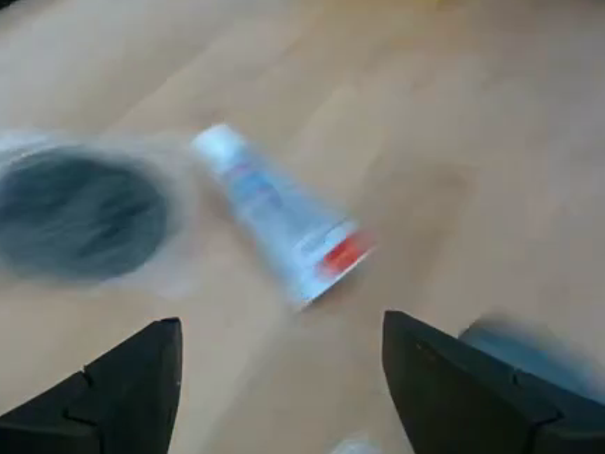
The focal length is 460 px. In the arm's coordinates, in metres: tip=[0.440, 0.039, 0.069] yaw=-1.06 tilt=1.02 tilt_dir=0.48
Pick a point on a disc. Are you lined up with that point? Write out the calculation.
Disc: pixel (73, 215)
Where the gripper would land, going straight down: (254, 424)
Error right in the image: about -0.087 m
Error up in the image: about 0.096 m
Image right, in the arm's axes = (cos(yaw), sin(yaw)) = (cos(-1.06), sin(-1.06)) = (0.489, -0.872)
Image up, in the arm's axes = (-sin(yaw), cos(yaw)) = (0.872, 0.489)
Move = error right * image right + error up * image up = -0.087 * (0.489, -0.872) + 0.096 * (0.872, 0.489) = (0.041, 0.123) m
Goal = tip + move = (0.440, 0.039) + (0.041, 0.123) = (0.481, 0.162) m
Distance to move = sqrt(0.041^2 + 0.123^2) = 0.130 m
Lined up (within 0.02 m)? 0.130 >= 0.02, so no
